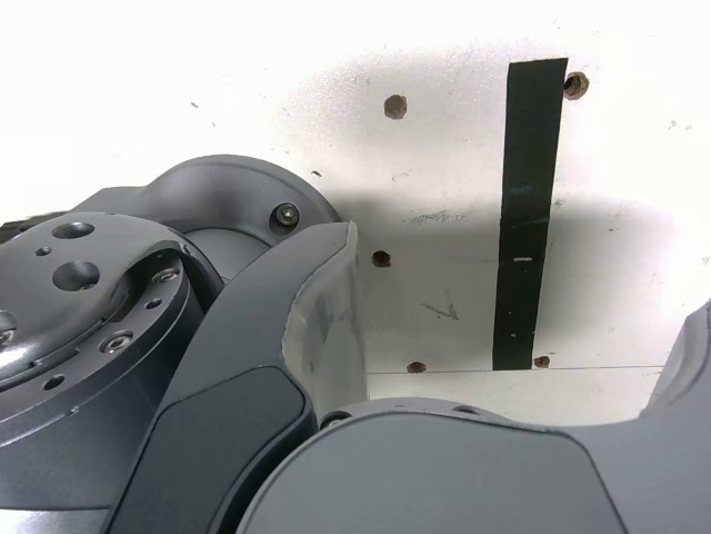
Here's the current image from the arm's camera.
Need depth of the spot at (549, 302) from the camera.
~8.1 inches

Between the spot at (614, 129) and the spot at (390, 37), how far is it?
~3.6 inches

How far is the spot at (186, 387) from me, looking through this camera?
~2.9 inches

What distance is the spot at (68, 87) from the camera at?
~6.7 inches

